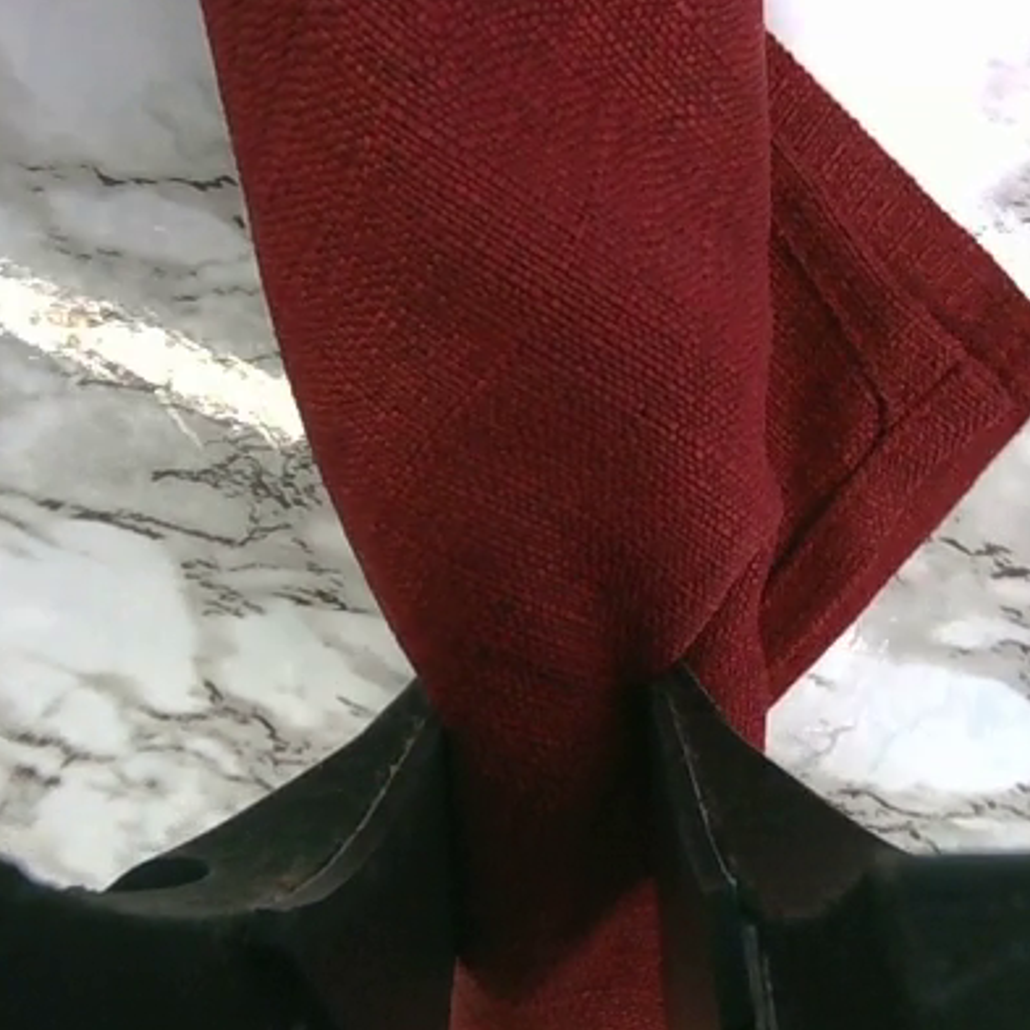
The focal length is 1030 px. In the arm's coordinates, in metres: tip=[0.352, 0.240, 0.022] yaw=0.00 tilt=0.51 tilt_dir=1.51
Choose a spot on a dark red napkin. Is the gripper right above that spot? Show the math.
Dark red napkin: at (651, 365)
Going straight down, the gripper lands at: (560, 678)
Error right in the picture ≈ 0.012 m
Error up in the picture ≈ 0.048 m
Picture right, in the arm's axes = (cos(yaw), sin(yaw)) = (cos(0.00), sin(0.00)) = (1.000, 0.000)
Picture up, in the arm's axes = (-sin(yaw), cos(yaw)) = (0.000, 1.000)
Move = error right × picture right + error up × picture up = 0.012 × (1.000, 0.000) + 0.048 × (0.000, 1.000) = (0.012, 0.048) m
New position = tip + move = (0.352, 0.240) + (0.012, 0.048) = (0.364, 0.288) m
Distance to move = √(0.012² + 0.048²) = 0.049 m
Lined up (within 0.02 m)? 0.049 ≥ 0.02, so no
